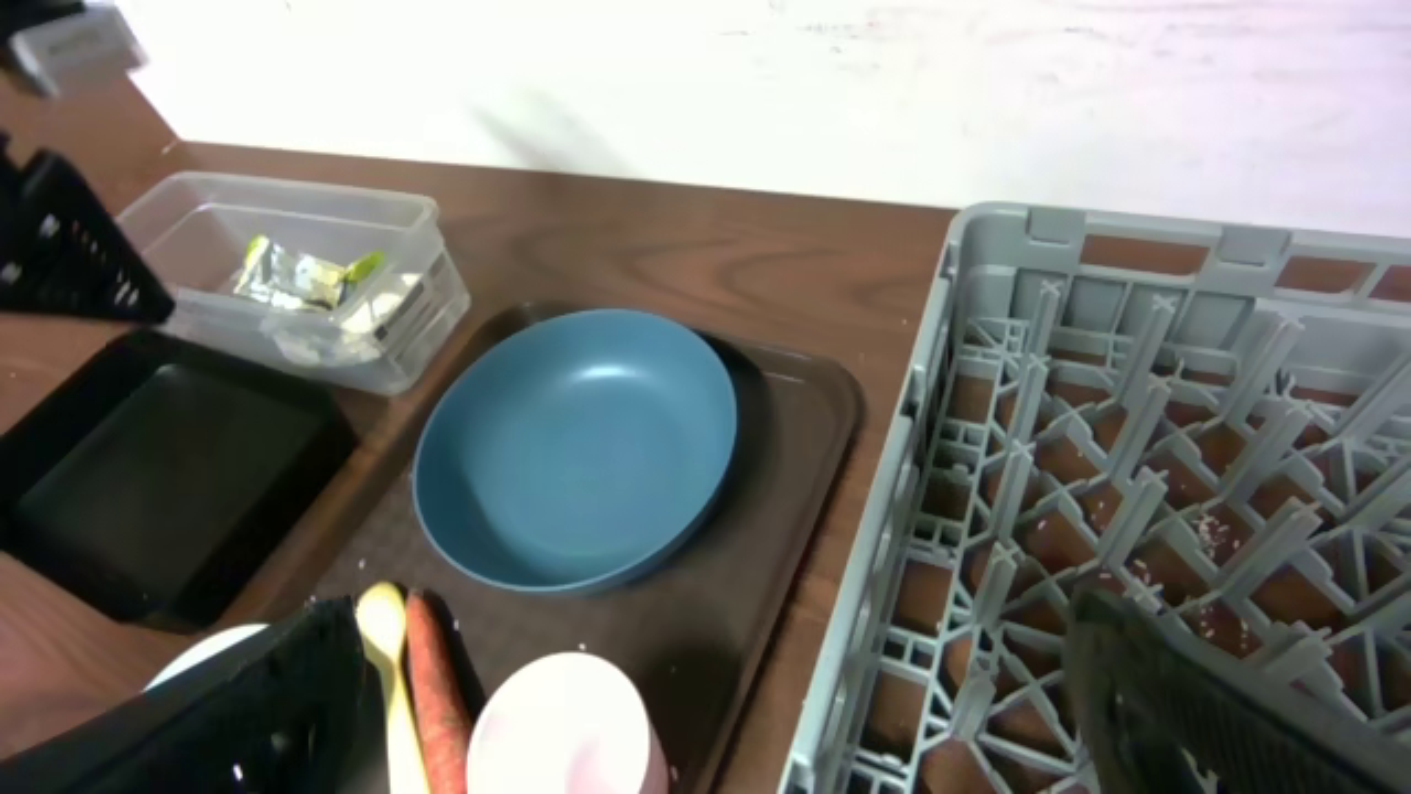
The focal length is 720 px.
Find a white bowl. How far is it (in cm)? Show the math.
Position in the image: (565, 737)
Edge pixels: (477, 723), (649, 723)
Apparent size = 649 - 477 = 172 px
Physical size ≈ 7.4 cm
Depth = focal length · physical size / apparent size = 720 · 7.4 / 172 = 31.0 cm
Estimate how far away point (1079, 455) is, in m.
0.403
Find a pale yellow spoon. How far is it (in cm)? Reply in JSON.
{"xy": [380, 605], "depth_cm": 42.9}
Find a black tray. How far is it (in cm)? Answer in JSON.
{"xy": [173, 455], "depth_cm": 55.6}
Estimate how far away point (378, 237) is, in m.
0.580
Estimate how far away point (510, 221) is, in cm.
67.1
